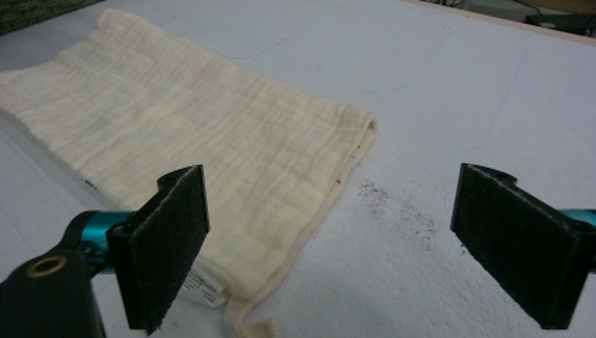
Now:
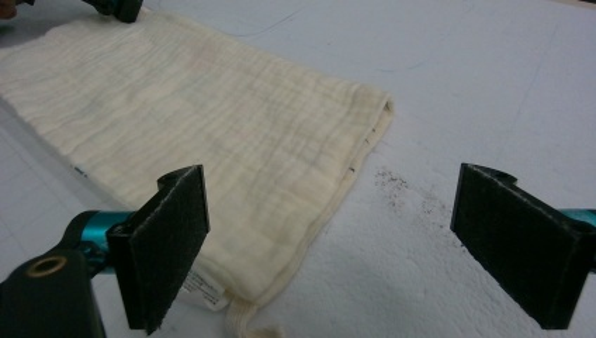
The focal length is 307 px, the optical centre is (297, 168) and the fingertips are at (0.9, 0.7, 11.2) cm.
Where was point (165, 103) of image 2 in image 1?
[167, 121]
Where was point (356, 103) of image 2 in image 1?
[343, 122]
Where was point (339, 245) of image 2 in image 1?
[325, 249]
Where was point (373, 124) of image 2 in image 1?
[358, 141]
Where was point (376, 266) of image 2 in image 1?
[358, 268]
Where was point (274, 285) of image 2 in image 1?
[268, 284]
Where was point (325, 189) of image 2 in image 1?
[314, 199]
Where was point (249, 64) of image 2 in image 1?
[247, 85]
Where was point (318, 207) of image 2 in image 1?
[307, 216]
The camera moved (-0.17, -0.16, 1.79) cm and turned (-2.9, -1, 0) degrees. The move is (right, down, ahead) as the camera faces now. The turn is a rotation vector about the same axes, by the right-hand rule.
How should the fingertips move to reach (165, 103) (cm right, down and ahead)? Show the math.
In image 1: (167, 121)
Lens distortion: small
Corrected for the turn = (167, 121) rotated by (2.9, 1, 0) degrees = (172, 105)
Parallax in x = 172 − 165 = 7 px, too small to triangulate
Estimated depth ≈ 20.9 cm
Right of the camera = (x − centre x) × depth / focal length = (165 − 297) × 20.9 / 307 = -9.0 cm
Down from the camera = (y − centre y) × depth / focal length = (103 − 168) × 20.9 / 307 = -4.4 cm
From the fingertips = (right, down, depth) − fingertips = (-9.0, -4.4, 20.9) − (0.9, 0.7, 11.2) = (-9.9, -5.1, 9.7) cm
Between the fingers? no
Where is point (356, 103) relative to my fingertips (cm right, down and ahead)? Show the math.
In image 1: (343, 122)
Lens distortion: small
Corrected for the turn = (343, 122) rotated by (2.9, 1, 0) degrees = (349, 106)
Parallax in x = 349 − 356 = -7 px, too small to triangulate
Estimated depth ≈ 19.8 cm
Right of the camera = (x − centre x) × depth / focal length = (356 − 297) × 19.8 / 307 = 3.8 cm
Down from the camera = (y − centre y) × depth / focal length = (103 − 168) × 19.8 / 307 = -4.2 cm
From the fingertips = (right, down, depth) − fingertips = (3.8, -4.2, 19.8) − (0.9, 0.7, 11.2) = (2.9, -4.9, 8.6) cm
Between the fingers? no
